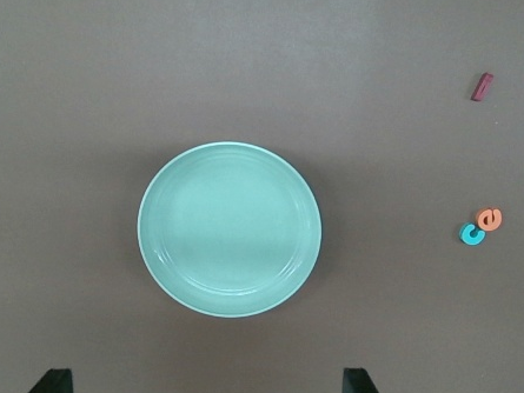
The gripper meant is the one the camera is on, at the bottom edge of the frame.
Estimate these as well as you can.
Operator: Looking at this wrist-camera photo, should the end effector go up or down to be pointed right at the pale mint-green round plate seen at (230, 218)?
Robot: up
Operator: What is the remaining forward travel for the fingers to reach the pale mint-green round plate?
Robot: 34.7 centimeters
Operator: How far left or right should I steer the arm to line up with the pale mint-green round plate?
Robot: 0.1 centimeters to the right
